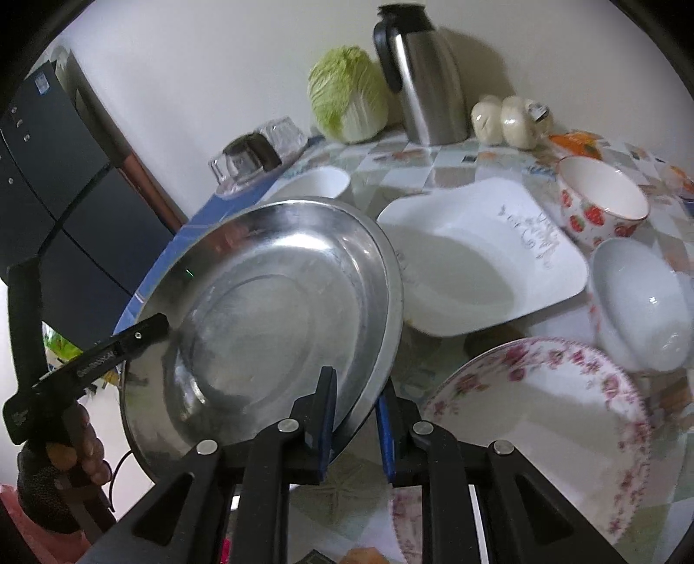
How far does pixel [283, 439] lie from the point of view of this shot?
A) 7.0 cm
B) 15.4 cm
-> A
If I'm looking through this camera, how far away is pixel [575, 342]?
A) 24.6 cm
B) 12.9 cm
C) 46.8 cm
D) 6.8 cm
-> B
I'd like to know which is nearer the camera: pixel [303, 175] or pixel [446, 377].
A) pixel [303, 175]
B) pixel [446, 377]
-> B
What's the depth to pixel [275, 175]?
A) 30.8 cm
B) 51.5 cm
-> B
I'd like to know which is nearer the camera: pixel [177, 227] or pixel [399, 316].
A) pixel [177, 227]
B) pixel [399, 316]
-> B
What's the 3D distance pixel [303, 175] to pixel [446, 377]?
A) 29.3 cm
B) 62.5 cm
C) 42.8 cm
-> A
